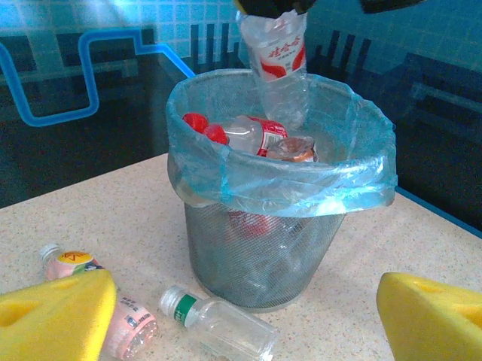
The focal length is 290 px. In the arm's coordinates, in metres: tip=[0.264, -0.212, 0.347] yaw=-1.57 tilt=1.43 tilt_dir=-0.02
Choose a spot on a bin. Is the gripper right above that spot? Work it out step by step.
Bin: at (286, 192)
Spot straight below the gripper: below the image
Offset right in the image: about 0.045 m
Offset up in the image: about 0.144 m
Image right, in the arm's axes = (cos(yaw), sin(yaw)) = (cos(-1.57), sin(-1.57)) = (0.001, -1.000)
Image up, in the arm's axes = (-sin(yaw), cos(yaw)) = (1.000, 0.001)
Move = offset right * image right + offset up * image up = 0.045 * (0.001, -1.000) + 0.144 * (1.000, 0.001) = (0.144, -0.045) m
Goal = tip + move = (0.264, -0.212) + (0.144, -0.045) = (0.408, -0.257) m
Distance to move = sqrt(0.144^2 + (-0.045)^2) = 0.151 m
Lined up (within 0.02 m)? 0.151 >= 0.02, so no
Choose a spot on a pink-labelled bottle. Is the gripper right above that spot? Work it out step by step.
Pink-labelled bottle: at (129, 327)
Spot straight below the gripper: below the image
Offset right in the image: about -0.103 m
Offset up in the image: about 0.121 m
Image right, in the arm's axes = (cos(yaw), sin(yaw)) = (cos(-1.57), sin(-1.57)) = (0.001, -1.000)
Image up, in the arm's axes = (-sin(yaw), cos(yaw)) = (1.000, 0.001)
Move = offset right * image right + offset up * image up = -0.103 * (0.001, -1.000) + 0.121 * (1.000, 0.001) = (0.121, 0.103) m
Goal = tip + move = (0.264, -0.212) + (0.121, 0.103) = (0.385, -0.109) m
Distance to move = sqrt(0.121^2 + 0.103^2) = 0.159 m
Lined up (within 0.02 m)? 0.159 >= 0.02, so no
